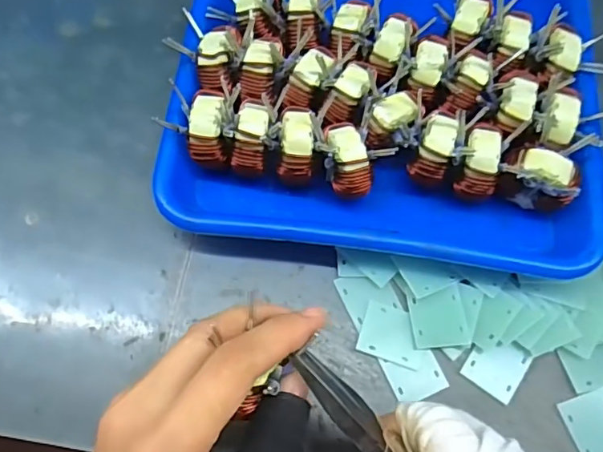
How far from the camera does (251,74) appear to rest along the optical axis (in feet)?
1.00

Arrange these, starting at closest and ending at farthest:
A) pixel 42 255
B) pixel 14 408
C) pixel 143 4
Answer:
1. pixel 14 408
2. pixel 42 255
3. pixel 143 4

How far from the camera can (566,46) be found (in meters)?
0.32

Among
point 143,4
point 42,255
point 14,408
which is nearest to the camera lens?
point 14,408

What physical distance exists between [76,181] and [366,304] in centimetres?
18.5

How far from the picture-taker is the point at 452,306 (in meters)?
0.29

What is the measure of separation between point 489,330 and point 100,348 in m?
0.21

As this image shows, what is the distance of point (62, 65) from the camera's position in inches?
13.31

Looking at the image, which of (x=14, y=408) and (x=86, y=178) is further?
(x=86, y=178)

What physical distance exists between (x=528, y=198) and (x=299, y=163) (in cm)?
13.4

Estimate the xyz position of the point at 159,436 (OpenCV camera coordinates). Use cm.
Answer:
(-4.6, 6.9, 16.7)

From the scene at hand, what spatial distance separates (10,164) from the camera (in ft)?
1.02

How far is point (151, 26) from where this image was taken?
0.36 metres

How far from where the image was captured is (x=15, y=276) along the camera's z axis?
0.29 m

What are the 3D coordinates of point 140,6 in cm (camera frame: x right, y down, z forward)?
(-11.1, -15.1, 36.3)

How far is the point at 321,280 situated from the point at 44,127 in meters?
0.20

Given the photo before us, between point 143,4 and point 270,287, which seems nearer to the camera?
point 270,287

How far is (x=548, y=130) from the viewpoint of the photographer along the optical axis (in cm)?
29.9

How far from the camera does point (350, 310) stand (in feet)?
0.96

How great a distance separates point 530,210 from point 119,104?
0.26m

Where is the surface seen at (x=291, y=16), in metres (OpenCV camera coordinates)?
(-0.006, -0.126, 0.321)

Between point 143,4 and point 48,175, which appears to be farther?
point 143,4

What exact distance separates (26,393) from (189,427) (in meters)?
0.14
